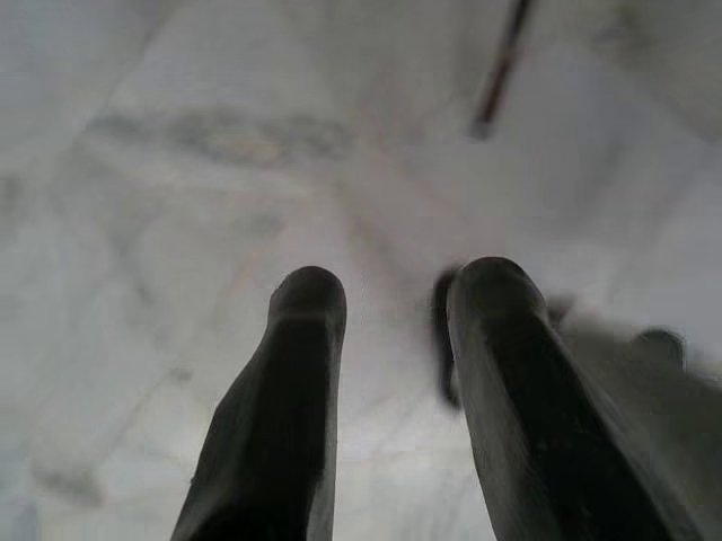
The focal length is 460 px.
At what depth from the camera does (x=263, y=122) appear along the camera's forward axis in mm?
625

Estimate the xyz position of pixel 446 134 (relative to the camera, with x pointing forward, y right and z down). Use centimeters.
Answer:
(60.5, 10.4, -17.3)

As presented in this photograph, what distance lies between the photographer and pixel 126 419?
0.648 m

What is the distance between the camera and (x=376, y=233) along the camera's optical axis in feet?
2.017

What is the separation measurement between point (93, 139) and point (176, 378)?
1.163 feet

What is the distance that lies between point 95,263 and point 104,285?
3.4 centimetres

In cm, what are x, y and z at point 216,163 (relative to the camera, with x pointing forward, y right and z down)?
(62.9, -20.3, -14.0)

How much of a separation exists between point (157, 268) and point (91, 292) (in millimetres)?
102

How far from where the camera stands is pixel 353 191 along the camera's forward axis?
61.6 centimetres

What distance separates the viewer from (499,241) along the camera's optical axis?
1.989 ft

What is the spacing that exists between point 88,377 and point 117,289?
0.435ft

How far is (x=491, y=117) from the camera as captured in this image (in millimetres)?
567

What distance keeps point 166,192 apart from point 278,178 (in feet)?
0.514

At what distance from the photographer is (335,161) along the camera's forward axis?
2.024 ft

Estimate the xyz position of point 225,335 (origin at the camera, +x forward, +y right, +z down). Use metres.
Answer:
(0.634, -0.192, 0.093)

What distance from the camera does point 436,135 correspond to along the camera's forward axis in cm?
60.6

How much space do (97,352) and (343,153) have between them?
1.444ft

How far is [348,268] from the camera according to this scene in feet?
2.030
